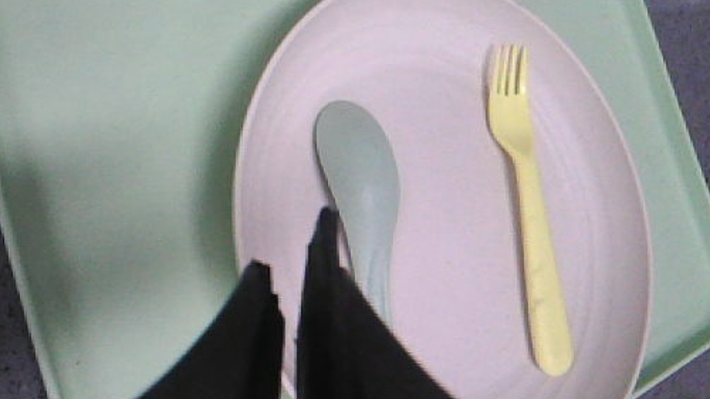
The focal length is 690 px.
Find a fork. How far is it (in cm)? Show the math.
Location: (509, 61)
Endpoints: (502, 46), (552, 376)
Size in pixels = √((552 − 502)² + (376 − 46)²) = 334 px
Physical size ≈ 16.2 cm
Depth = focal length × physical size / size in pixels = 690 × 16.2 / 334 = 33.5 cm
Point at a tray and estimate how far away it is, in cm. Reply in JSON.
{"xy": [114, 39], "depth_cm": 26.1}
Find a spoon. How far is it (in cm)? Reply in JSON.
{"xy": [357, 161], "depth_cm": 28.5}
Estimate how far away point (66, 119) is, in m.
0.247
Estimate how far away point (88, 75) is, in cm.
25.4
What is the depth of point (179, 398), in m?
0.077
